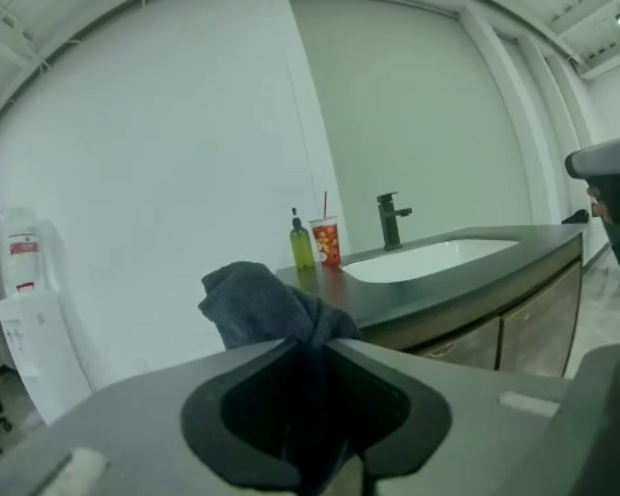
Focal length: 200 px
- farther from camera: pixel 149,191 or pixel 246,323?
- pixel 149,191
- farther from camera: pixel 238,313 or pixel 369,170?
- pixel 369,170
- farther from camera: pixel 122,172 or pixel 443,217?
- pixel 443,217
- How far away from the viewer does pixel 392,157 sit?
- ~35.6 in
